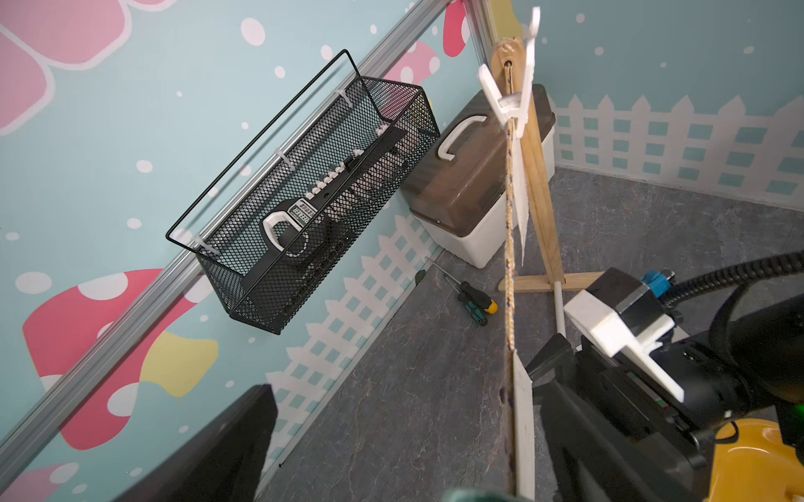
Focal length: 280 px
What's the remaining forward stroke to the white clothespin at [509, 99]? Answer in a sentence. The gripper's remaining advance to be level with the white clothespin at [509, 99] is 15 cm.
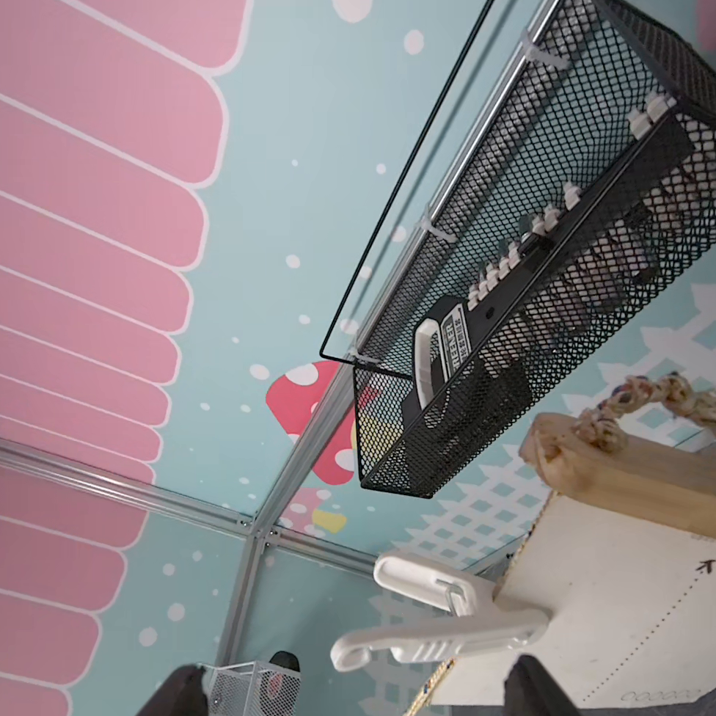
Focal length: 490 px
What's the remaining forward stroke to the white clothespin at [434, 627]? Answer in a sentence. The gripper's remaining advance to be level with the white clothespin at [434, 627] is 4 cm.
